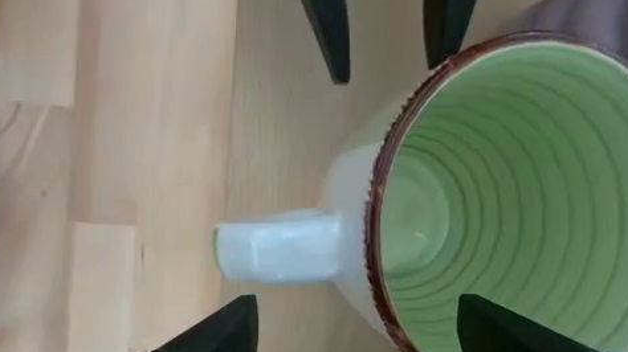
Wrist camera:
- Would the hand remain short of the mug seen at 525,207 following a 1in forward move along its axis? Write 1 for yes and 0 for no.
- 1
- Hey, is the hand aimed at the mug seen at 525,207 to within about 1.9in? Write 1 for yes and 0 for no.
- 0
